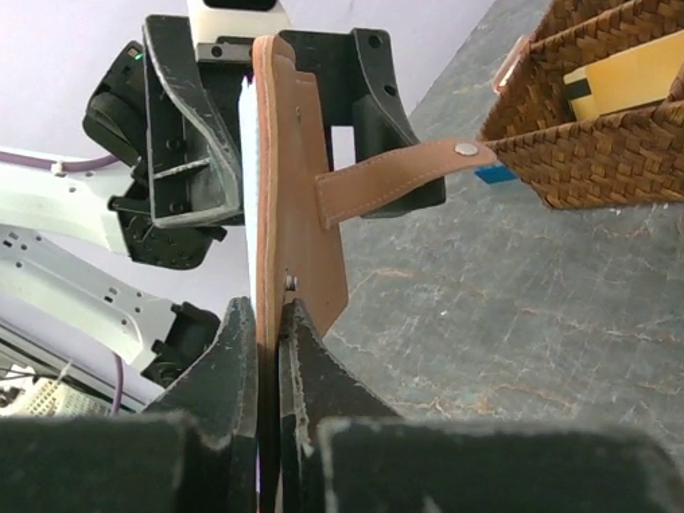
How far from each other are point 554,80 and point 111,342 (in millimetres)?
451

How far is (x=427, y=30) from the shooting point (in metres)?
0.855

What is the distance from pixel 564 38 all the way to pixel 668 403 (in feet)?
0.829

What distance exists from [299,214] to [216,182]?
3.73 inches

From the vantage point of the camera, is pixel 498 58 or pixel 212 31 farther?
pixel 498 58

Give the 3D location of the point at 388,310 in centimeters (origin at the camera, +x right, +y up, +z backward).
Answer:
(4.2, -5.0, -55.8)

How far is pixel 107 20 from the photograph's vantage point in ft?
2.433

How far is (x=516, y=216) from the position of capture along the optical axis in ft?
1.571

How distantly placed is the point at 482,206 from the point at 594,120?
0.198 meters

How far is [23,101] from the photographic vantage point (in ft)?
2.437

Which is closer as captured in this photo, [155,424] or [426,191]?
[155,424]

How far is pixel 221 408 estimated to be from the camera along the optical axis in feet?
0.259

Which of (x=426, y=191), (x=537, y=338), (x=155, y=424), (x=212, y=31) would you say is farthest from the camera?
(x=537, y=338)

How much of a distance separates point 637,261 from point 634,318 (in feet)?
0.127

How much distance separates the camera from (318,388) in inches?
3.48

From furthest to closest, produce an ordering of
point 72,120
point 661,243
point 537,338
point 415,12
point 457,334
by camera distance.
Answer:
point 415,12, point 72,120, point 457,334, point 537,338, point 661,243

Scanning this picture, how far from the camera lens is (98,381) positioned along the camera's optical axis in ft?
2.914

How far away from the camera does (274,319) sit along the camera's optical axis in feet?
0.387

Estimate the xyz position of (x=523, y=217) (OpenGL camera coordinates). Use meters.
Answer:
(0.140, 0.031, -0.473)

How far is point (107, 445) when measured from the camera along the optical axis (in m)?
0.032

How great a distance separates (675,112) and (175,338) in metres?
0.446

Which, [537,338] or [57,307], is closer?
[537,338]

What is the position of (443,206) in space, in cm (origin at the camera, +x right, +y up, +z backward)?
(9.7, 4.9, -58.3)
